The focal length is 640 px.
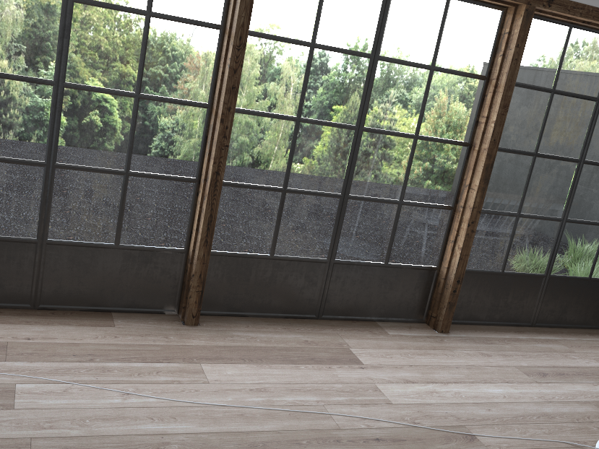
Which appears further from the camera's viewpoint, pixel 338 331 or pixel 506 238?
pixel 506 238

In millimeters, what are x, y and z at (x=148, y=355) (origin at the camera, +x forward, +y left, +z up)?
(3282, 781, -680)

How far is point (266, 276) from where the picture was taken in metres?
3.99

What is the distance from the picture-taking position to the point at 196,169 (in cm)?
362

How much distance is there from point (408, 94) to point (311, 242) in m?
1.10

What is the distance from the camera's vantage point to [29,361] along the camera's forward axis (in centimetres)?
298

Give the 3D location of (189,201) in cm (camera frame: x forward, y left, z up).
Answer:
(366, 64, 13)

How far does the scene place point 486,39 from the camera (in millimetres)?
4071

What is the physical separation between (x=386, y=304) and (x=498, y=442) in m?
1.35

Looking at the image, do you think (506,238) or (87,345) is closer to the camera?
(87,345)

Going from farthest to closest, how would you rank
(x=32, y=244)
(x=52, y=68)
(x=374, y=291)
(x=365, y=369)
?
(x=374, y=291) → (x=365, y=369) → (x=32, y=244) → (x=52, y=68)

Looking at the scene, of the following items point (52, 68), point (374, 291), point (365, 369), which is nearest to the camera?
point (52, 68)

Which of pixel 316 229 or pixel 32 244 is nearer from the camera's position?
pixel 32 244

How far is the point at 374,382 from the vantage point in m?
3.54

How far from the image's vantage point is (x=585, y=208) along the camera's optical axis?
15.7ft

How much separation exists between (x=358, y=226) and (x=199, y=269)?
1093 millimetres

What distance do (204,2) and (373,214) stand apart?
5.54 ft

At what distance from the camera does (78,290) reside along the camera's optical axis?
357 cm

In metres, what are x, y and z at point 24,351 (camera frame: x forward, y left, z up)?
(3.05, 1.34, -0.63)

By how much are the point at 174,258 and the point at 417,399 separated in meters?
1.56

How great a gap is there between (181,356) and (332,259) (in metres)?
1.23

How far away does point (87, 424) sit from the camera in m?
2.61

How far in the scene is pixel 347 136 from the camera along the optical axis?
3914 millimetres
